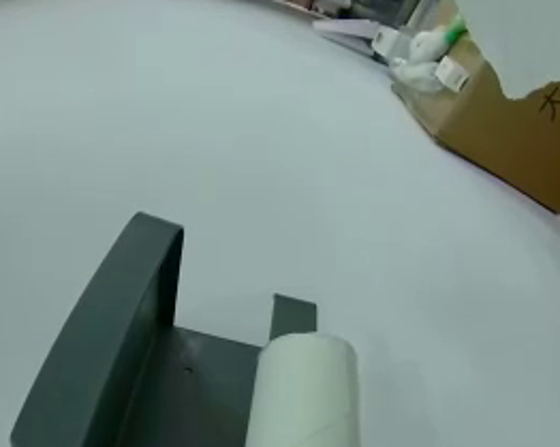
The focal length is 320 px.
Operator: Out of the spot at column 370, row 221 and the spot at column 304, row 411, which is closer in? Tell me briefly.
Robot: The spot at column 304, row 411.
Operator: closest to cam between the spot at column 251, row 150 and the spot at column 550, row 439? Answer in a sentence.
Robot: The nearer one is the spot at column 550, row 439.
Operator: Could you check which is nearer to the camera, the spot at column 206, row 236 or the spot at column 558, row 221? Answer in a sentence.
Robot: Pretty sure it's the spot at column 206, row 236.
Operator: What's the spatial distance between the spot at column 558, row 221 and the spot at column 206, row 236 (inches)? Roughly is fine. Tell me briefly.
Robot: 45 inches
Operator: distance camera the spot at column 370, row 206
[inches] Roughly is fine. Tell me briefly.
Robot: Around 17 inches.
